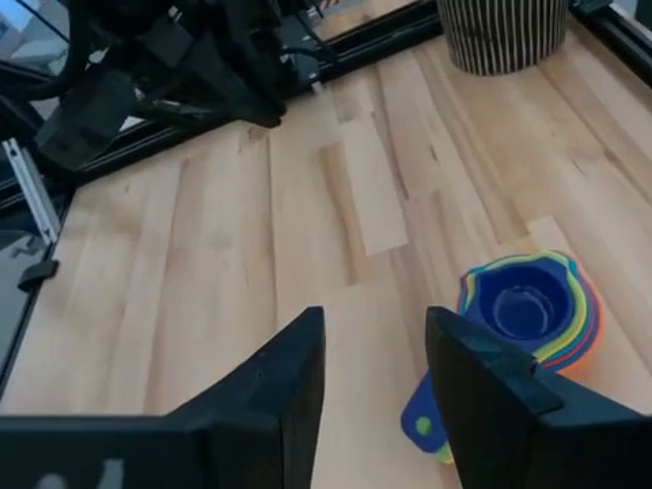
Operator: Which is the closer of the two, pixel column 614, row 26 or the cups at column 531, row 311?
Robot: cups at column 531, row 311
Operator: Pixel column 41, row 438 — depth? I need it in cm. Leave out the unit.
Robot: 3.5
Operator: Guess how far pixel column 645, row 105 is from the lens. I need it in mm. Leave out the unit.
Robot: 388
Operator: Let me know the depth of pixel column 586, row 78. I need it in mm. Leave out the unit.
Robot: 435
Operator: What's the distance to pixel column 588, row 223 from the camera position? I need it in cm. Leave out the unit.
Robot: 34.3
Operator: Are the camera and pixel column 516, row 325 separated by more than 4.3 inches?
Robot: yes
